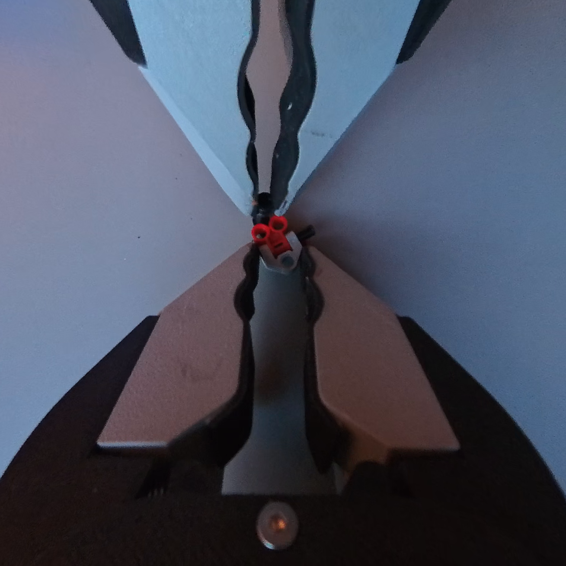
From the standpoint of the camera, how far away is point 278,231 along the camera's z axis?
141 millimetres

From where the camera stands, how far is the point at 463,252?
6.10 inches

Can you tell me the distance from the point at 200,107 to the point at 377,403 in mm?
81

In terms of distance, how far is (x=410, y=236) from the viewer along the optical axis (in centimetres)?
15.7

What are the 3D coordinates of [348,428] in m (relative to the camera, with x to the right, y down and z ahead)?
(0.013, 0.028, 0.067)

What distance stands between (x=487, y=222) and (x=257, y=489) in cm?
15.0

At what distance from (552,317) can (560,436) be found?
0.047 metres

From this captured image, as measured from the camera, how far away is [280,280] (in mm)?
153

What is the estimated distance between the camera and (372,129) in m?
0.169

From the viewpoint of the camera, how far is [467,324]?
0.148m

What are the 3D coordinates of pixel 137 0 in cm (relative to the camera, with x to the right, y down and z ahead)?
(-2.8, -5.4, 6.7)

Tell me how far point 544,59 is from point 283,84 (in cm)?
13.3

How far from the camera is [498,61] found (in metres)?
0.177

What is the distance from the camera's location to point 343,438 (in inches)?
2.71

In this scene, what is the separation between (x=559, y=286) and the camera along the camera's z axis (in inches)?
5.94

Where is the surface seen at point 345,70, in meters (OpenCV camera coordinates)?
(0.015, -0.051, 0.084)
